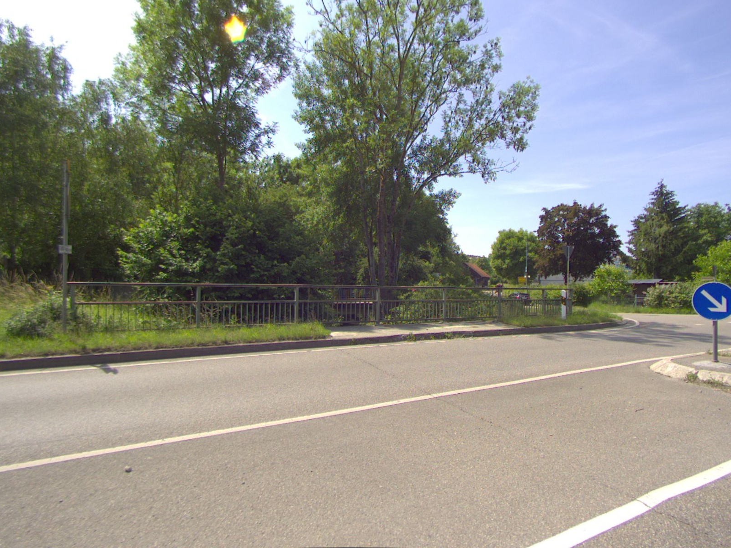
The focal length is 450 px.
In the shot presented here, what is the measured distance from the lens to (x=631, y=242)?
213 ft

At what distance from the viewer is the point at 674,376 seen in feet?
23.1

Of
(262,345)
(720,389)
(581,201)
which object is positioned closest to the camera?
(720,389)

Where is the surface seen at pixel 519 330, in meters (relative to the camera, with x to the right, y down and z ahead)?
(4.27, 1.51, 12.65)

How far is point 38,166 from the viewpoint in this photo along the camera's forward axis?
1570 centimetres

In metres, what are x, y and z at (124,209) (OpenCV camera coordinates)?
(-10.90, -2.80, 20.08)

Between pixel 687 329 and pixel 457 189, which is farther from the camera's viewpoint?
pixel 457 189

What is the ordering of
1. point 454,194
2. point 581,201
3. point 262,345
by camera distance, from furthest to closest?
point 581,201 > point 454,194 > point 262,345

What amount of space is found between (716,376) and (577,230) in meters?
61.5

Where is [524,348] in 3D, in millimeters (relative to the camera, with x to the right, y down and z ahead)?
(3198, 1443, 9166)

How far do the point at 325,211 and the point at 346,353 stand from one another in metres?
15.6

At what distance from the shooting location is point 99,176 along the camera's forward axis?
1819cm

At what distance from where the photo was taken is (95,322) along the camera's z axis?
828cm

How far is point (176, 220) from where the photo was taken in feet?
41.3

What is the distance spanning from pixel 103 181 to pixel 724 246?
38.0m

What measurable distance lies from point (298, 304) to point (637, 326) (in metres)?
10.9

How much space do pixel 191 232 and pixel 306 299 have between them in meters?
3.67

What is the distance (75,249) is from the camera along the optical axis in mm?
19561

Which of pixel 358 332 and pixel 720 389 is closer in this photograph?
pixel 720 389

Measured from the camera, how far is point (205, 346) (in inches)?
314

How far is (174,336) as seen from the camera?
7915 mm

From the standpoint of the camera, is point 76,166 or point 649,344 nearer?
point 649,344

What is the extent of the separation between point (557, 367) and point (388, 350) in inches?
115
